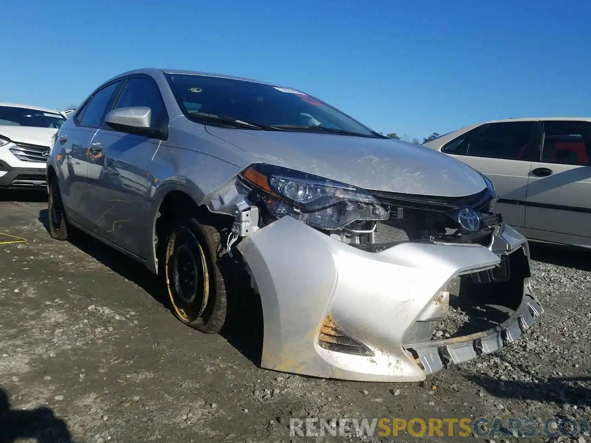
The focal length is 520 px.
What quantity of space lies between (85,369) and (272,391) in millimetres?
932

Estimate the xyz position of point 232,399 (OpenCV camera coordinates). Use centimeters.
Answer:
(-28, 79, 232)

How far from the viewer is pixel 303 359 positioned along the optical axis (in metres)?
2.33

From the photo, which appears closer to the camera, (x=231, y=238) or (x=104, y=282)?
(x=231, y=238)

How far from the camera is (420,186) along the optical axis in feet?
8.43

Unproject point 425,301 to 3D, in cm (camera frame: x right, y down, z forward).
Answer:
(57, 35, 227)

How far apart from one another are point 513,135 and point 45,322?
4.80 metres

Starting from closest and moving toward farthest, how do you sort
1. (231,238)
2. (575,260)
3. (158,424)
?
(158,424), (231,238), (575,260)

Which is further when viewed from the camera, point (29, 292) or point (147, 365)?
point (29, 292)

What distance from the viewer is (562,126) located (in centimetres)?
531

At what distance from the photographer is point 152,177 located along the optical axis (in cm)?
312

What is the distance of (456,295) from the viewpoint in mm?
2920

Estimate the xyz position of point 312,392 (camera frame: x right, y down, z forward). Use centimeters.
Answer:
(8, 79, 240)

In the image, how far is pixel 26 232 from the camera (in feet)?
18.4

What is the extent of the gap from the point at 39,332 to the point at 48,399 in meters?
0.81

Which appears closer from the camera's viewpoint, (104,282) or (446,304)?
(446,304)

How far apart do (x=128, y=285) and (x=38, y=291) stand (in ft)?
1.99

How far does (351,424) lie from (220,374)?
70cm

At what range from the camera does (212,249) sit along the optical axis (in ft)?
8.90

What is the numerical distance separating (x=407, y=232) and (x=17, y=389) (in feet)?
6.28

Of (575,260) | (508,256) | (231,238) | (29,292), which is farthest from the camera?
(575,260)

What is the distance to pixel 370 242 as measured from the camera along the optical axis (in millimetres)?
2388

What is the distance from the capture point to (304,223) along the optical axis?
2.34 meters
